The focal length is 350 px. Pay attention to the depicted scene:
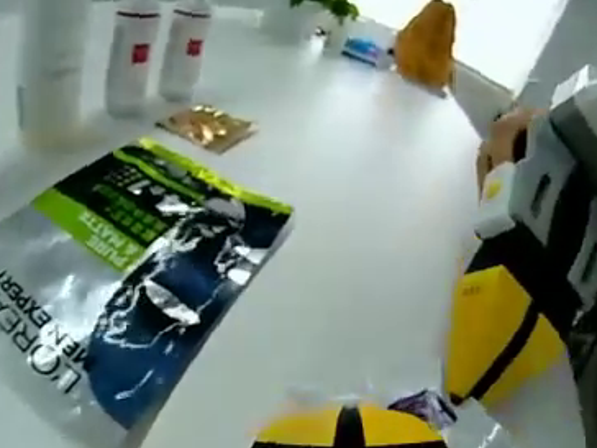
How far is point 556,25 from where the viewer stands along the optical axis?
5.144 feet

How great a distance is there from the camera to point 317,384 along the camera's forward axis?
125 mm

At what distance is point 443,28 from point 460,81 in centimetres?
110.0

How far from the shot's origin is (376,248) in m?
0.211

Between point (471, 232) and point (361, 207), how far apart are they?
11.7 centimetres

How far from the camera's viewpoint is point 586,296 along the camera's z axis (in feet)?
0.381

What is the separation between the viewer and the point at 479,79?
197.9 centimetres

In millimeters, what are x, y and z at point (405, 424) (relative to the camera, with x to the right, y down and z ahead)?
(30, 58, 85)

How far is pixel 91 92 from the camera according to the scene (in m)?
0.262

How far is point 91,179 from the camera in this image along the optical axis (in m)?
0.166

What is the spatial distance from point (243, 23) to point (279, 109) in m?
0.716

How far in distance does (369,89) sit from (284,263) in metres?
0.561

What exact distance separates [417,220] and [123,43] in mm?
260

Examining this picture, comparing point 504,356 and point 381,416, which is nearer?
point 381,416

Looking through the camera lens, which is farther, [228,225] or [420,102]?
[420,102]

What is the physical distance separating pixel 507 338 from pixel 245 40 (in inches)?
28.49

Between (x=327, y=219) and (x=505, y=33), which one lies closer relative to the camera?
(x=327, y=219)

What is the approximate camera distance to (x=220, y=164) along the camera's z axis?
229mm

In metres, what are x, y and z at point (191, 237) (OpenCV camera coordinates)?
(-0.051, 0.006, 0.161)

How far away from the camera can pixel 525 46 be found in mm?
1772

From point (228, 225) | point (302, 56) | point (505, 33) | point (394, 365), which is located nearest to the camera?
point (394, 365)

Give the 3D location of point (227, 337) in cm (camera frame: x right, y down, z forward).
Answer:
(-2.9, 4.4, 13.0)

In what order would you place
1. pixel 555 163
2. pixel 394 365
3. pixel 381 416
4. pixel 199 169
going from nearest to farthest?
pixel 381 416, pixel 555 163, pixel 394 365, pixel 199 169
